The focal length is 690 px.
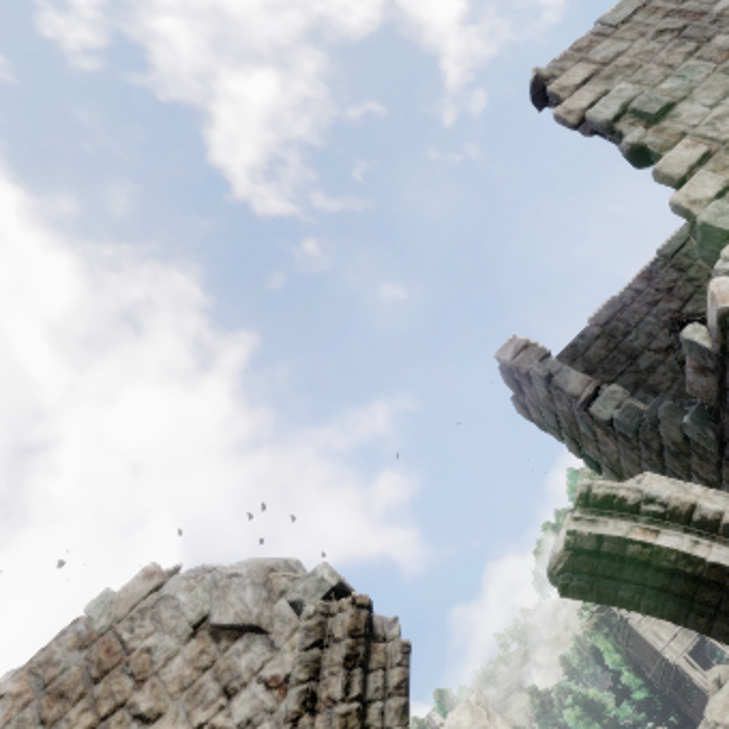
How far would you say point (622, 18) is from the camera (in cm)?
836

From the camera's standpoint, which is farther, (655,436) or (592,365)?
(592,365)

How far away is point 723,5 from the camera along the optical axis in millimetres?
7816

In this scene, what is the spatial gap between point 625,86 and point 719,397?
150 inches

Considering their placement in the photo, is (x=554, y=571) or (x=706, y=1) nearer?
(x=554, y=571)

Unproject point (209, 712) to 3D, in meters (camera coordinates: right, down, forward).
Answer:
(-1.02, 2.39, 5.42)

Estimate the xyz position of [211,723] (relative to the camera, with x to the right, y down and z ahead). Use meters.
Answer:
(-0.99, 2.44, 5.37)

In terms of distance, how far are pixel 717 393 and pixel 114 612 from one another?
5.70 metres

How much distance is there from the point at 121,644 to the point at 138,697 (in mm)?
472

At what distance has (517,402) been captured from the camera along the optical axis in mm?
12185

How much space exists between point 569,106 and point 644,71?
3.53 feet

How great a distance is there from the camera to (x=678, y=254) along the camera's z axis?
12.6m

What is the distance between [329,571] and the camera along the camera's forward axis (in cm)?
564

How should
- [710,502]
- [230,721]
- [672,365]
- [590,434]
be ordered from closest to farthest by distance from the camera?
[710,502], [230,721], [590,434], [672,365]

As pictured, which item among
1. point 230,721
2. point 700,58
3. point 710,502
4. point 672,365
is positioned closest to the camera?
point 710,502

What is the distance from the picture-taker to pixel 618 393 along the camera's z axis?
374 inches

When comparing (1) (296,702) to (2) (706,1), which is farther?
(2) (706,1)

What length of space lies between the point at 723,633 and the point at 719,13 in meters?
7.37

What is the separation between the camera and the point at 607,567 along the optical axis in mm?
4933

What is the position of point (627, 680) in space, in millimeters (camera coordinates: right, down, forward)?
(18737, 21769, 49102)

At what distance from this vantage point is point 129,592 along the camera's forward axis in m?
6.22

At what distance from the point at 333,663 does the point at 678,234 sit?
11.1 meters

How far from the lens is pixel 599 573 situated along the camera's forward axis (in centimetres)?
498
